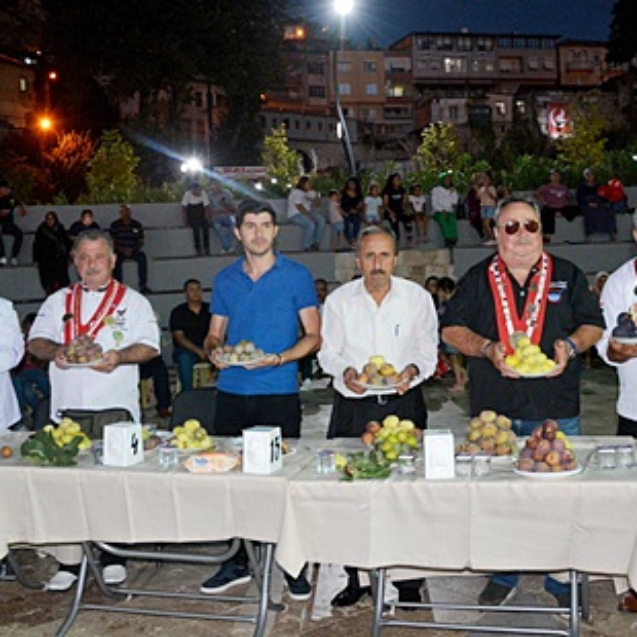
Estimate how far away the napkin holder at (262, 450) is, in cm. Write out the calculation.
Edge pixels: (261, 426), (261, 475)
Physical size ≈ 19.6 cm
Size in the image = 475 - 426 = 49 px
Focal length ≈ 900 px
Distance from the camera = focal length × physical size / size in the image = 900 × 19.6 / 49 = 360.0 cm
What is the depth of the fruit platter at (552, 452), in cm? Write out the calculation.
Edge pixels: (514, 468), (582, 468)
Physical size ≈ 25.2 cm
Size in the image = 582 - 514 = 68 px
Distance from the camera = focal length × physical size / size in the image = 900 × 25.2 / 68 = 333.5 cm
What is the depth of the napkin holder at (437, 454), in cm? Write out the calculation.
Edge pixels: (438, 429), (439, 479)
Physical size ≈ 18.7 cm
Size in the image = √((439 - 438)² + (479 - 429)²) = 50 px
Distance from the camera = focal length × physical size / size in the image = 900 × 18.7 / 50 = 336.6 cm
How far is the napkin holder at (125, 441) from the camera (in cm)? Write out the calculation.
Edge pixels: (122, 421), (122, 467)
Physical size ≈ 19.3 cm
Size in the image = 467 - 421 = 46 px
Distance from the camera = focal length × physical size / size in the image = 900 × 19.3 / 46 = 377.6 cm
